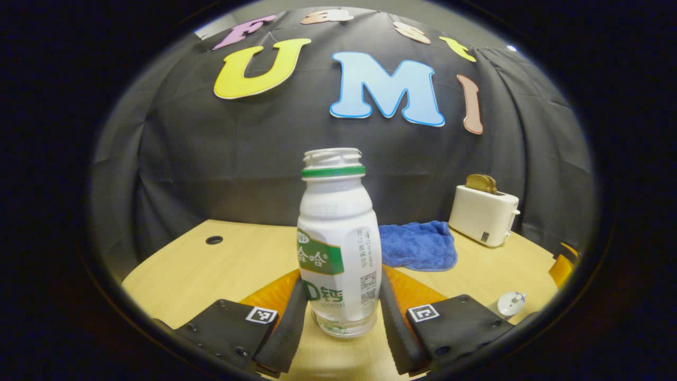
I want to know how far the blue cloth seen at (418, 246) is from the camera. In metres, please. 0.365
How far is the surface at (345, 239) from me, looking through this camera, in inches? 3.4
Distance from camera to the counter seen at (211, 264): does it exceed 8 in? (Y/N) Y.
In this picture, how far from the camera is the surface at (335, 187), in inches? 3.6
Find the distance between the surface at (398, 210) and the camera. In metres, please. 0.518
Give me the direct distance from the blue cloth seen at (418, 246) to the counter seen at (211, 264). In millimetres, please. 494
